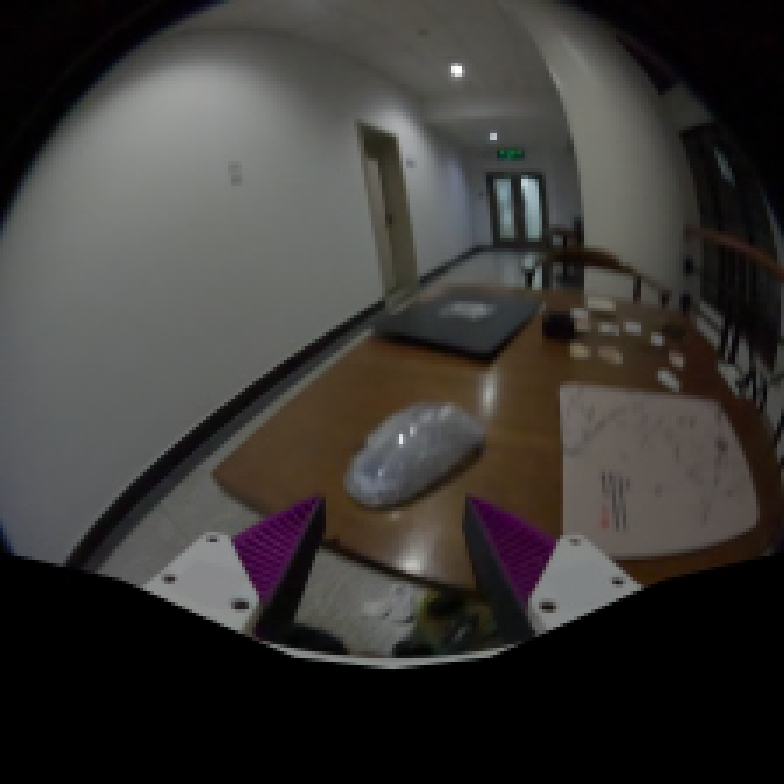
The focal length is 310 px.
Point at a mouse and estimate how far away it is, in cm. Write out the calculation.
Pixel: (411, 449)
Endpoints: (388, 419), (433, 486)
Size in the image = sqrt((433 - 388)^2 + (486 - 419)^2) = 81 px
True size: about 6.5 cm
Depth = focal length * true size / size in the image = 310 * 6.5 / 81 = 24.9 cm
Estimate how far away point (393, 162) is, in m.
2.897
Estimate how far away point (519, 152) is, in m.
4.484
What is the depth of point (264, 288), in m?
1.810
